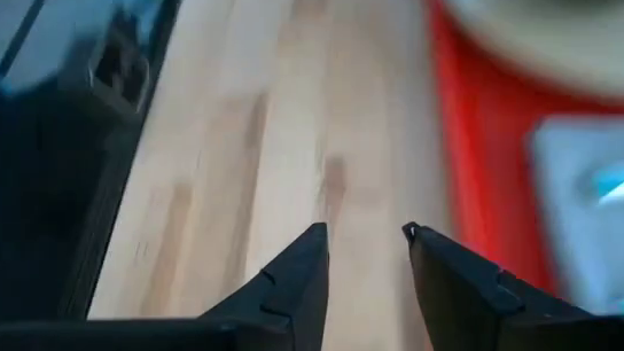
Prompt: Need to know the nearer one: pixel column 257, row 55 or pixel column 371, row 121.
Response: pixel column 371, row 121

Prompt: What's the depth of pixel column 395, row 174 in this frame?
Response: 21.9 centimetres

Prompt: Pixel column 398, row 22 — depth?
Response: 27.0 centimetres

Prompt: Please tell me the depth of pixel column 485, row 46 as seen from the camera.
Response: 24.0 centimetres

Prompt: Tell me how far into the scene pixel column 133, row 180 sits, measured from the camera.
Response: 26.0 centimetres

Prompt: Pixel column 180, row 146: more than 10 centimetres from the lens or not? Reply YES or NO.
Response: YES

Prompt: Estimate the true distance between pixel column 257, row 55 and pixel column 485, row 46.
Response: 16.4 centimetres

